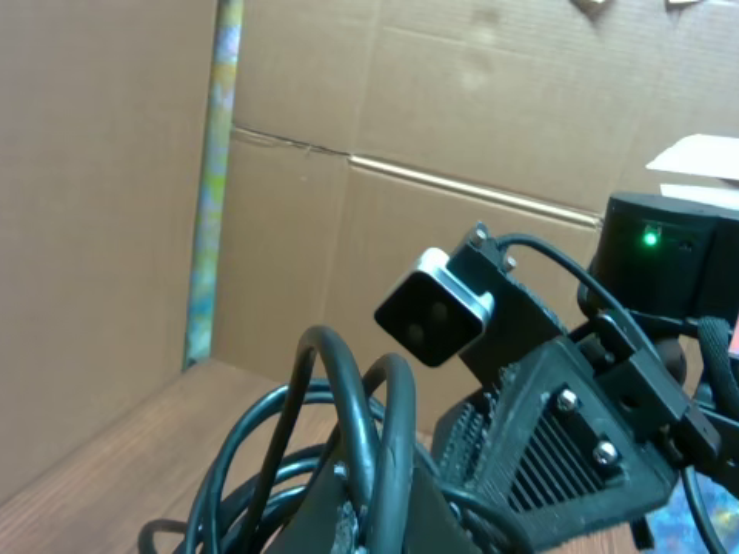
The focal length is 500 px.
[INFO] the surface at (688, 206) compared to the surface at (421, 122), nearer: the surface at (688, 206)
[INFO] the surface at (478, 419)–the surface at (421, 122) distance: 60 cm
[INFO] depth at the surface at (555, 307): 74 cm
